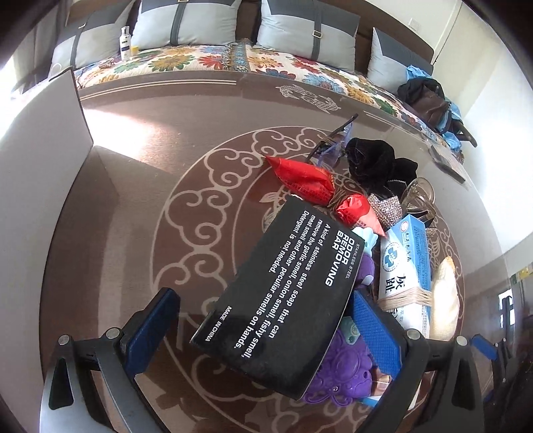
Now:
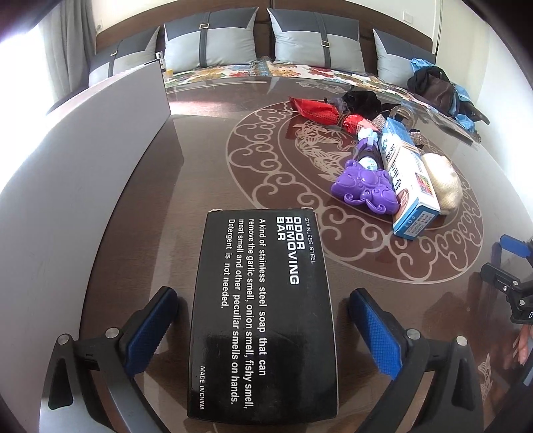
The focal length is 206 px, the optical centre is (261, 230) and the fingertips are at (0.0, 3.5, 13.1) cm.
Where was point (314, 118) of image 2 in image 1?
[295, 191]
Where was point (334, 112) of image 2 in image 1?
[329, 187]
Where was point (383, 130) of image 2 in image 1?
[394, 229]
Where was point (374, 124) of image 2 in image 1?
[381, 210]
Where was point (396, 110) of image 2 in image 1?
[414, 189]
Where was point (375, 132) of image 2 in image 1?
[378, 235]
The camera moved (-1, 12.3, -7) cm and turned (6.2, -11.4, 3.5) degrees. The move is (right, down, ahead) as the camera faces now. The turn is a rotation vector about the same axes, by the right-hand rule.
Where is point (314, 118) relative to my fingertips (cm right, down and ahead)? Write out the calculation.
Match in image 1: (295, 191)
Lens distortion: too large to triangulate
Depth ≈ 23.7 cm
Right of the camera ≈ 7.1 cm
Down from the camera ≈ -14.9 cm
Offset = (right, down, depth) - fingertips = (7.1, -14.9, 23.7) - (0.0, 3.5, 13.1) = (7.1, -18.4, 10.6) cm
Would the fingertips close on that exact spot? no
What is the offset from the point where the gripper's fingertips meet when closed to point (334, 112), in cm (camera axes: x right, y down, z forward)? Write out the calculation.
Match in image 1: (329, 187)
Lens distortion: too large to triangulate
Depth ≈ 21.4 cm
Right of the camera ≈ 9.2 cm
Down from the camera ≈ -14.8 cm
Offset = (right, down, depth) - fingertips = (9.2, -14.8, 21.4) - (0.0, 3.5, 13.1) = (9.2, -18.3, 8.3) cm
Would the fingertips close on that exact spot? no
